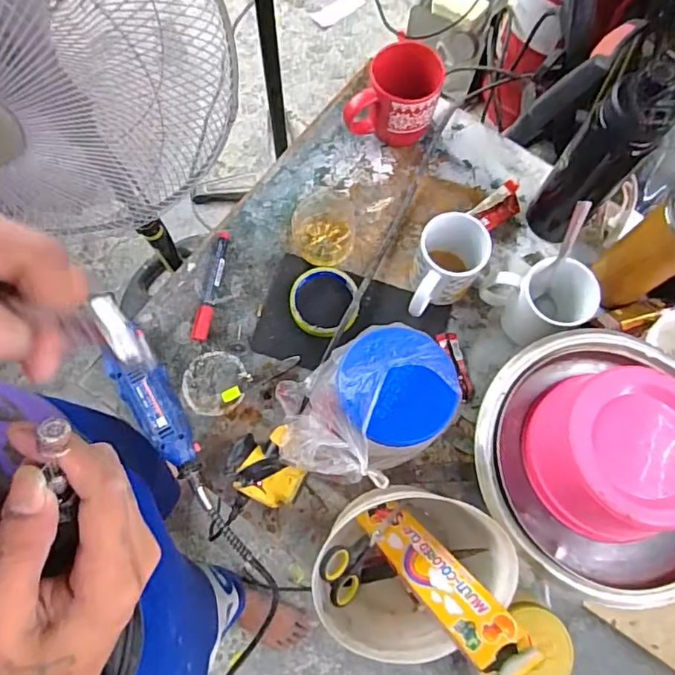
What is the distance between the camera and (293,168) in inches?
28.92

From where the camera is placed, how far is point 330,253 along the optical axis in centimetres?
68.8

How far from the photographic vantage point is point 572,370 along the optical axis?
1.847 ft

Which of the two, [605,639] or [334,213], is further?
[605,639]

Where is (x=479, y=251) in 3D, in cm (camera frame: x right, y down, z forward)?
(16.1, -9.7, 60.3)

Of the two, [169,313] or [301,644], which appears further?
[301,644]

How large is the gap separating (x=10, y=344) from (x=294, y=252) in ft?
1.716

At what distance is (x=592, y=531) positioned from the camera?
505 mm

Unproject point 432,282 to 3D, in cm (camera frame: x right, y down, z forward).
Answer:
(10.9, -6.4, 61.1)

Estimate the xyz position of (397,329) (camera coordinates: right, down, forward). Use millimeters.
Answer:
(61, -8, 543)

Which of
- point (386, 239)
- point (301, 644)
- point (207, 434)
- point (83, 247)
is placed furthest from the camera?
point (83, 247)

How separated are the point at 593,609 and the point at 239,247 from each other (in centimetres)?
114.5

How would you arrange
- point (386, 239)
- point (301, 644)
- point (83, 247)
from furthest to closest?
point (83, 247) → point (301, 644) → point (386, 239)

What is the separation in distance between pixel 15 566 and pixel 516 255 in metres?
0.652

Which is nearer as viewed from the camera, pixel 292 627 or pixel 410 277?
pixel 410 277

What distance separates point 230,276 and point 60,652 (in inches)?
20.30

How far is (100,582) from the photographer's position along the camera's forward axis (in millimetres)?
219

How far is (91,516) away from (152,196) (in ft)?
1.930

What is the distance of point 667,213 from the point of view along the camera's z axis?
0.532 meters

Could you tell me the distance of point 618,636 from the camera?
4.126 ft

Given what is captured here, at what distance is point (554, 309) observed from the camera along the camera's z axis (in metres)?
0.637

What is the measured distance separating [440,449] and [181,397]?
318 mm

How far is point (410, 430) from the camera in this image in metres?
0.504
